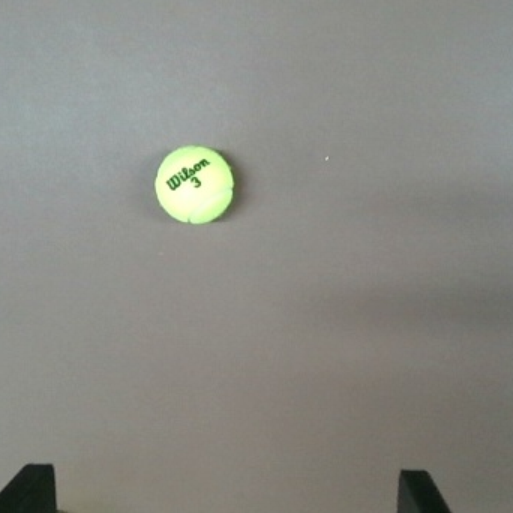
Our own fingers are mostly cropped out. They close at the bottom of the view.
<question>How far to the left or right of where the gripper is pointing is the ball at [195, 186]? Roughly is fine.</question>
<answer>About 5 centimeters to the left.</answer>
<question>Measured only along the gripper's pointing direction, how far away from the fingertips is the ball at [195, 186]? Roughly is fine.</question>
<answer>Around 34 centimeters to go.</answer>
